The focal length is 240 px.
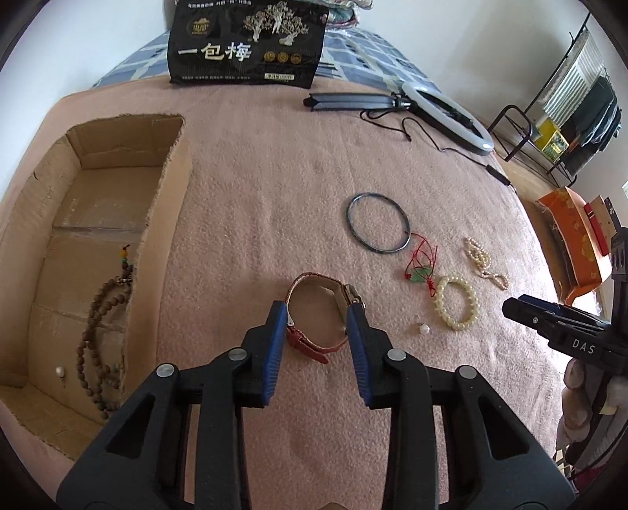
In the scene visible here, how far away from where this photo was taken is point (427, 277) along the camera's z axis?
213mm

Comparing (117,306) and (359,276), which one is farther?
(359,276)

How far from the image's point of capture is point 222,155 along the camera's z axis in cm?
22.7

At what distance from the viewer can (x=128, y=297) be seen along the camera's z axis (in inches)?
5.29

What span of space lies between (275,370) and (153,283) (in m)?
0.100

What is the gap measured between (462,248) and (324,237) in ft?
0.556

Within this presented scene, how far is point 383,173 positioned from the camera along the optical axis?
27.0 cm

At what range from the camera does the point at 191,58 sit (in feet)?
0.779

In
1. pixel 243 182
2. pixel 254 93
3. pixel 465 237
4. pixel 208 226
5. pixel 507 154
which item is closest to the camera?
pixel 208 226

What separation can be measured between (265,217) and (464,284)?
0.211 meters

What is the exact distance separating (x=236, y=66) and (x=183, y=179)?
0.745 ft

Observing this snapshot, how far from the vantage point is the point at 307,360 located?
158 millimetres

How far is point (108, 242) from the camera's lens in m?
0.150

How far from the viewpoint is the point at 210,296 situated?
0.162 m

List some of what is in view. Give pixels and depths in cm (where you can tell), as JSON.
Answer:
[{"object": "pink bed blanket", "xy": [254, 195], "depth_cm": 21.2}, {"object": "black metal clothes rack", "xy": [528, 130]}, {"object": "red-strapped watch", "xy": [320, 314], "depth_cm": 17.6}, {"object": "brown cardboard box", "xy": [79, 243]}]

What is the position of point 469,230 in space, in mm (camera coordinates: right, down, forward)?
(199, -21, 265)

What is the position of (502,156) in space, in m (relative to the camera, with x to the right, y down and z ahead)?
(1.387, -0.670, 1.291)

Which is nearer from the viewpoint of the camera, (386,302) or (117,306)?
(117,306)
